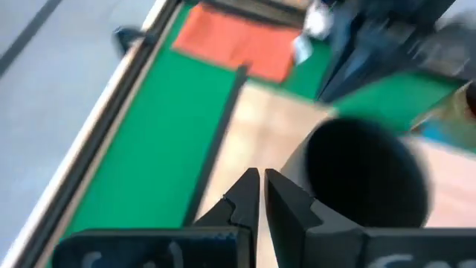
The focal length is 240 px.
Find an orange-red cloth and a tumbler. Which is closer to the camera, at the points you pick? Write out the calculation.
Orange-red cloth: pixel (238, 40), depth ≈ 49.3 cm
Tumbler: pixel (364, 175), depth ≈ 16.0 cm
Depths: 16.0 < 49.3
Closer to the camera: tumbler
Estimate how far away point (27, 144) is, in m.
1.216
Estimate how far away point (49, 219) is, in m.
0.341
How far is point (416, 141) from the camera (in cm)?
29.5
